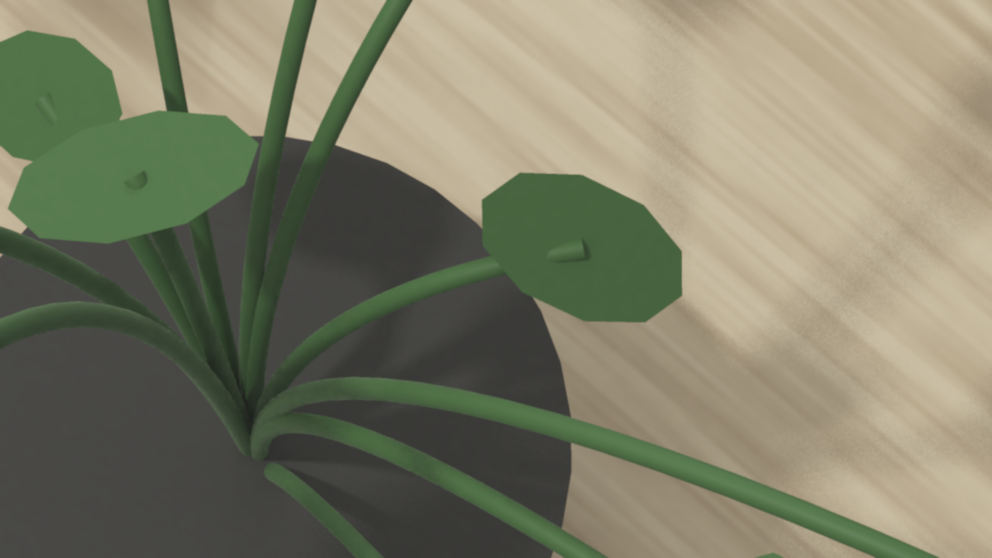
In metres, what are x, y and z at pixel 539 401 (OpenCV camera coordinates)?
(0.009, 0.026, 0.730)

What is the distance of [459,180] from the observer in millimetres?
870

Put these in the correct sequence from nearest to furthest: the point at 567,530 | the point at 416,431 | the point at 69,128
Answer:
the point at 69,128 < the point at 416,431 < the point at 567,530

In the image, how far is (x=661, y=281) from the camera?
2.000 feet

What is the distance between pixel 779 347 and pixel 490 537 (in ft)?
0.524

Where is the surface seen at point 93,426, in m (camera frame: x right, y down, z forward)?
(-0.086, 0.032, 0.728)

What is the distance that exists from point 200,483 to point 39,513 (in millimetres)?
35

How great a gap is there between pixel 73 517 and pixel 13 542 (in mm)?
14

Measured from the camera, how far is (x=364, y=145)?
2.861ft

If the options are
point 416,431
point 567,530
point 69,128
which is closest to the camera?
point 69,128

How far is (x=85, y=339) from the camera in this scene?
0.733 metres

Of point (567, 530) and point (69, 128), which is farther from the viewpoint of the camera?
point (567, 530)

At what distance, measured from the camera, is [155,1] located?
0.617 m

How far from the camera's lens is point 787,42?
2.883 feet

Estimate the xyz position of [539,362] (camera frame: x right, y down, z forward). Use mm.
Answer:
(9, 18, 732)

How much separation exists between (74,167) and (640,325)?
1.041 ft

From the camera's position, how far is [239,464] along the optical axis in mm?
726

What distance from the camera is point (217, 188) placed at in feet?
1.836

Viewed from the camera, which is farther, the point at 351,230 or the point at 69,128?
the point at 351,230

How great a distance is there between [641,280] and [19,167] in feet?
0.992

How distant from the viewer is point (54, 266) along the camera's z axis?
53.3 cm

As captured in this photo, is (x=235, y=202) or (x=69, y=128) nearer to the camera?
(x=69, y=128)

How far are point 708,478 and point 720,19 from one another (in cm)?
37.0
